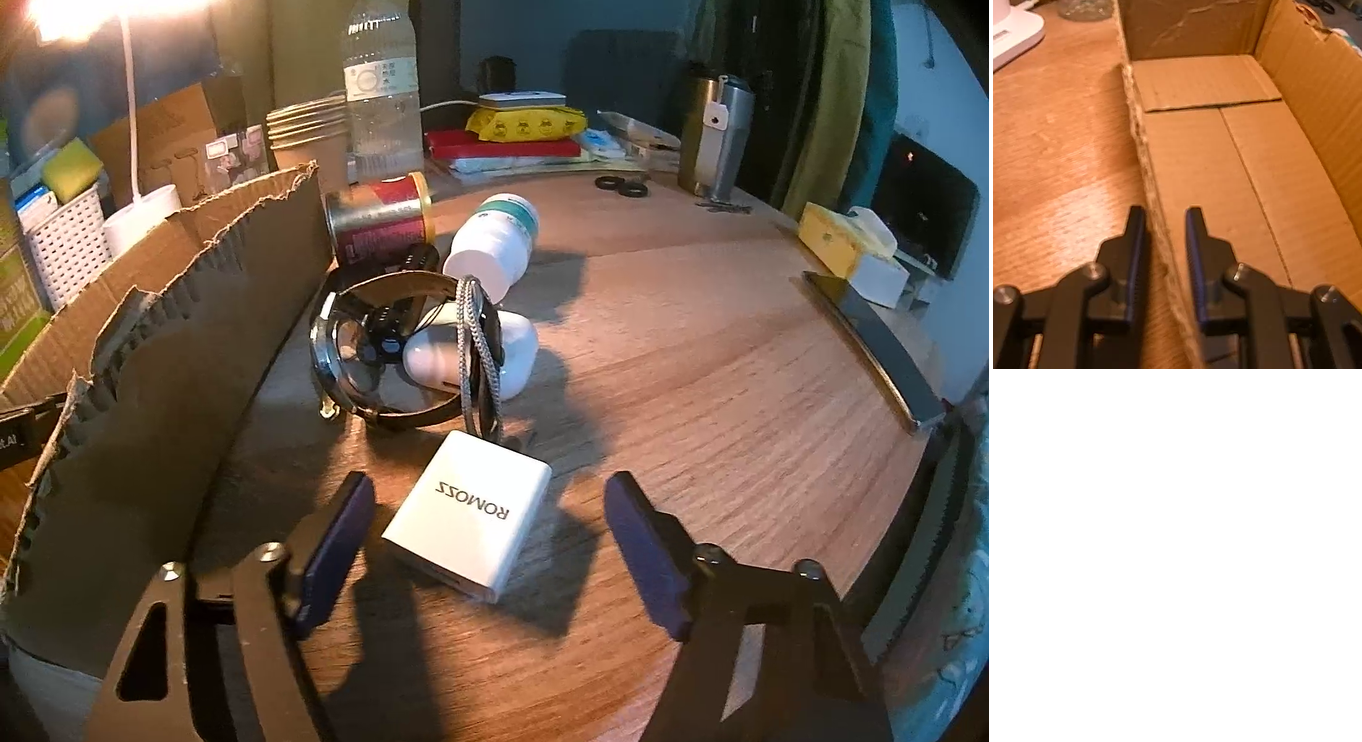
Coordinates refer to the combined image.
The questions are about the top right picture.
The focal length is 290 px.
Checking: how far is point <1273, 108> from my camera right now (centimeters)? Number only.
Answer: 19.0
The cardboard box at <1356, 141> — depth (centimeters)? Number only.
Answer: 14.1
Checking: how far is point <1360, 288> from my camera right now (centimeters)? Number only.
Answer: 13.1
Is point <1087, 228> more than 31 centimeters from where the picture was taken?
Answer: No.
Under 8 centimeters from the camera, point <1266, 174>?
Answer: No.
